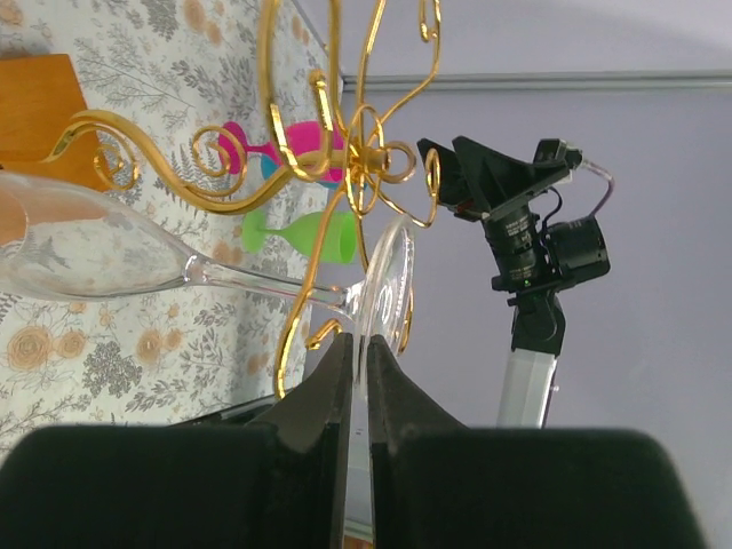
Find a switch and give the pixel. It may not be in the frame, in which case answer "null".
null
Length of the straight line joining the surface at <669, 438> and the surface at <482, 442>?
My estimate is 1049 mm.
Could you check if the surface at <211, 166> is closer to the camera than 400 mm? (yes/no)
No.
Camera-to-rack at pixel <366, 153> range? It may not be in the frame, in which case answer "null".
I'd estimate 225 mm.
